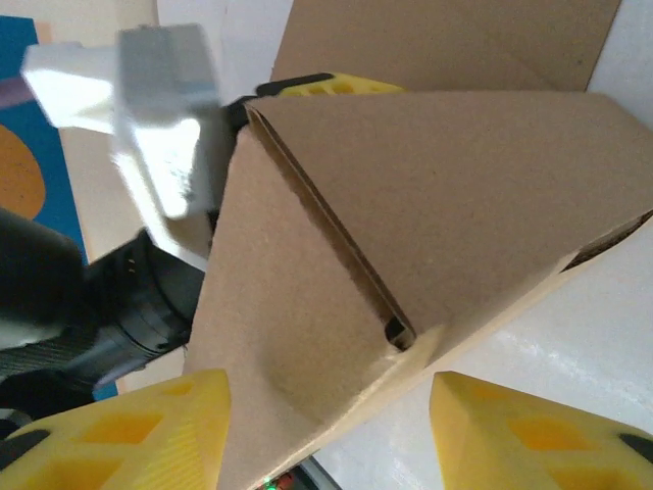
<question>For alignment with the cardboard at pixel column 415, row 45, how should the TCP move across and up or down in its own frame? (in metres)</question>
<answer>Move 0.048 metres right and 0.072 metres up.</answer>
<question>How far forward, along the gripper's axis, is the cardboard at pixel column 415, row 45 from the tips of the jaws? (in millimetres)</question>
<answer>I'd say 182 millimetres.</answer>
